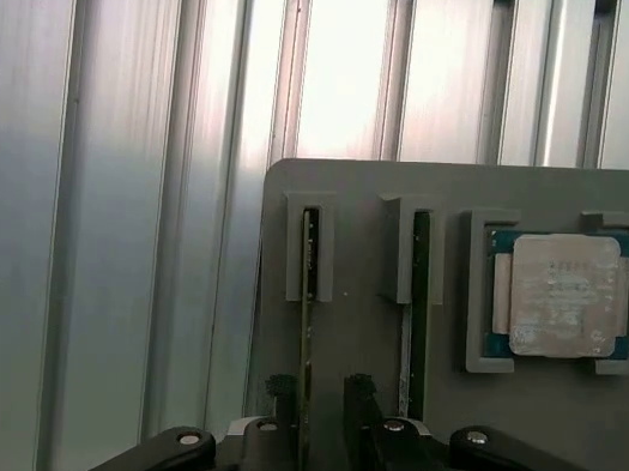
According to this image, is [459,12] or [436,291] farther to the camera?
[459,12]

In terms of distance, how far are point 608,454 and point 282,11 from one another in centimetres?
21.1

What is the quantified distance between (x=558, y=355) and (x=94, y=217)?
0.583ft

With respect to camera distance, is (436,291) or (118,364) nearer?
(436,291)

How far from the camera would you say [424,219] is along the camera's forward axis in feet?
0.50

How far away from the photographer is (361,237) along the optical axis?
0.572 feet

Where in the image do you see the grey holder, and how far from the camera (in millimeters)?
[370,185], 175 millimeters

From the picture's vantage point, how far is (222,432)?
0.591ft

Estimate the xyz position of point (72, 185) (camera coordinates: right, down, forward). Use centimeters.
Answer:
(-9.3, -1.9, 17.8)

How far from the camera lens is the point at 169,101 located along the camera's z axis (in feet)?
0.59

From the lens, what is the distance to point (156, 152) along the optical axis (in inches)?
7.09

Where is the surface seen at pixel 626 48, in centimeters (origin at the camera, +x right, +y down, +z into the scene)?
(12.3, -7.4, 19.1)

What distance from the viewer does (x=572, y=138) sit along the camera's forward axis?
18.9 cm

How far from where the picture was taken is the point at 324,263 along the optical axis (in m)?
0.15

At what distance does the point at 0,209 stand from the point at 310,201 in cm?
12.2

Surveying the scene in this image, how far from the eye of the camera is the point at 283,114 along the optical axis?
18.4 cm

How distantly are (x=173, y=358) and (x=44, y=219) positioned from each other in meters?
0.07

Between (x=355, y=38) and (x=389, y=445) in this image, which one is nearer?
(x=389, y=445)

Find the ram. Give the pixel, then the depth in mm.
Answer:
(307, 255), 152 mm
